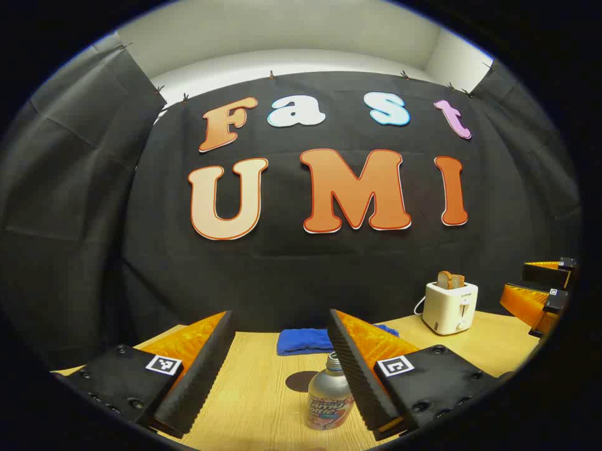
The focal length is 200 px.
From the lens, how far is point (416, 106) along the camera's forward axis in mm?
676

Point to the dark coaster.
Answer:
(301,380)

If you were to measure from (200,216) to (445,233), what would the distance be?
87.2 cm

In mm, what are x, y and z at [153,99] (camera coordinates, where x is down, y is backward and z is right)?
(-1023, -833, -985)

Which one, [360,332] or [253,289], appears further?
[253,289]

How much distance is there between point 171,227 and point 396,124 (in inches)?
38.73

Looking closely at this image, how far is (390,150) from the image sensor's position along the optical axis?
2.064 ft

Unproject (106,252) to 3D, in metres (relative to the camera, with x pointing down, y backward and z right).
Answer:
(0.106, -0.442, -0.670)

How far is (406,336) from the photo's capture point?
0.454m

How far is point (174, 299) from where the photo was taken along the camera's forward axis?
0.569 m

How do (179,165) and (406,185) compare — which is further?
(179,165)

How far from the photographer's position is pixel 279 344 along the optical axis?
0.476 meters

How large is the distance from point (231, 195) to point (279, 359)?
1.927 ft

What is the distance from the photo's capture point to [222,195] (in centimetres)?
63.4

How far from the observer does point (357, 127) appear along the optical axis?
66.3 centimetres

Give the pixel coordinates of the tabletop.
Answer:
(254,400)

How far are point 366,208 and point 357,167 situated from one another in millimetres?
160

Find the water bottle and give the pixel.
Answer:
(328, 400)

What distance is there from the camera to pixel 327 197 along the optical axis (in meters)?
0.602

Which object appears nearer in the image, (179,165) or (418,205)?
(418,205)
